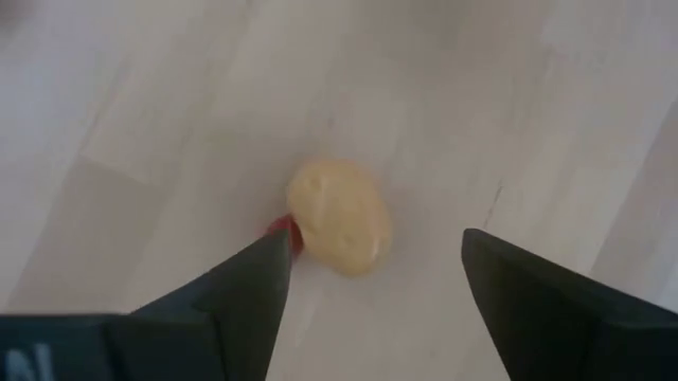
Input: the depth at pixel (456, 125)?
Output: 18.9 cm
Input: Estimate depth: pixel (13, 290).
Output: 16.6 cm
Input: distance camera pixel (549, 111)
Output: 19.5 cm
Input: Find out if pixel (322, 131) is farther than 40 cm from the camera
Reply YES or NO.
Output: NO
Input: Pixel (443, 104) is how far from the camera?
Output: 18.7 cm
